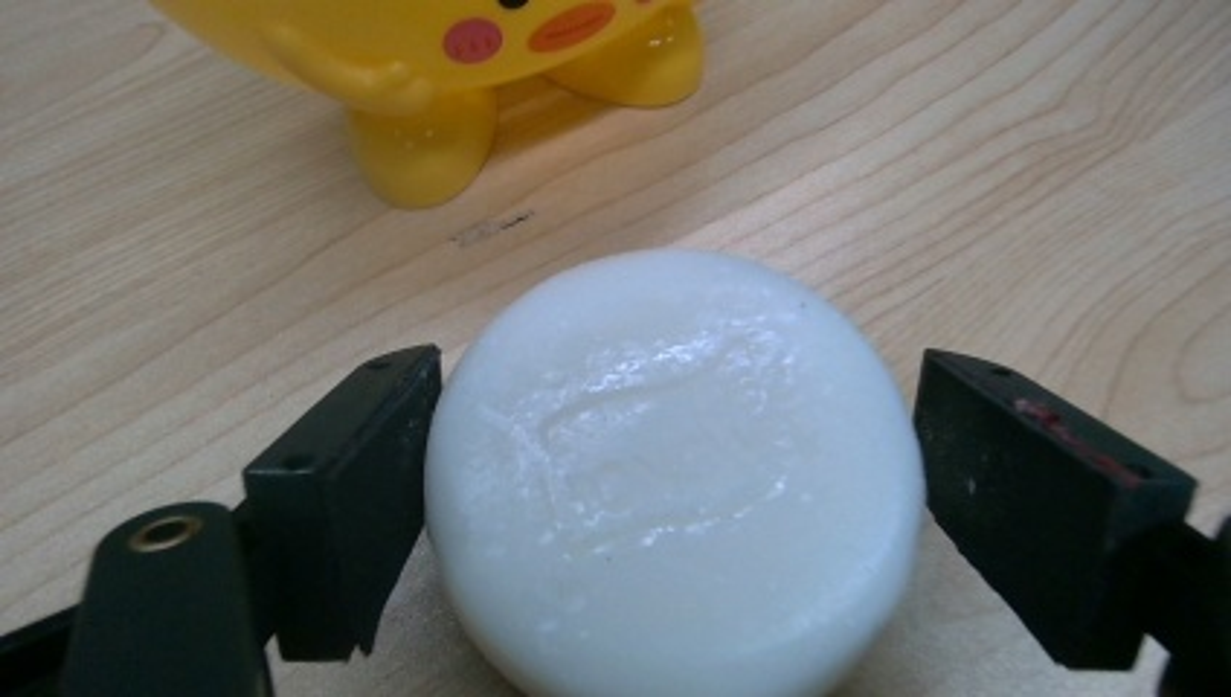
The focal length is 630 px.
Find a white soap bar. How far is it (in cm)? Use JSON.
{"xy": [677, 474], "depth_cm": 7.2}
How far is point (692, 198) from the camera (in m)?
0.141
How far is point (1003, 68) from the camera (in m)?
0.158
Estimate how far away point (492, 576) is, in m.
0.069
